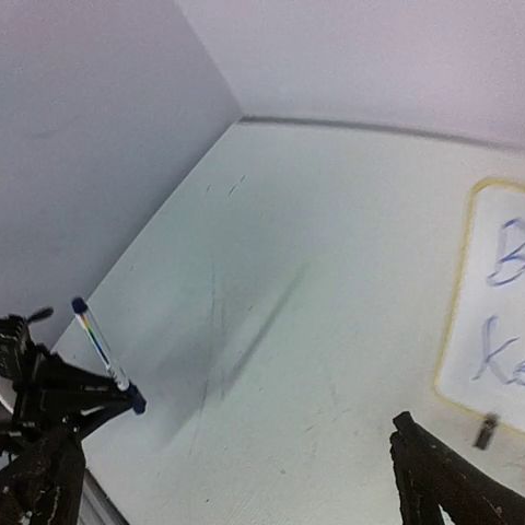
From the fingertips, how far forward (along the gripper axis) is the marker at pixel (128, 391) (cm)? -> 16.2
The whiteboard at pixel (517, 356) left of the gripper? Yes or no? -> no
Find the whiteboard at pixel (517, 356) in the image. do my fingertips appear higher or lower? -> lower
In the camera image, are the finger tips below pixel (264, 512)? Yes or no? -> no
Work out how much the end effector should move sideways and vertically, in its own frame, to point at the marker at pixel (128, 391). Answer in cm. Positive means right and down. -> [-9.3, 14.9]
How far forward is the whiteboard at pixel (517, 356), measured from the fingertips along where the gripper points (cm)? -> 11.1
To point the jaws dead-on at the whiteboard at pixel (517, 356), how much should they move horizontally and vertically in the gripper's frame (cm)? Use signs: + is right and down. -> [22.0, 8.1]
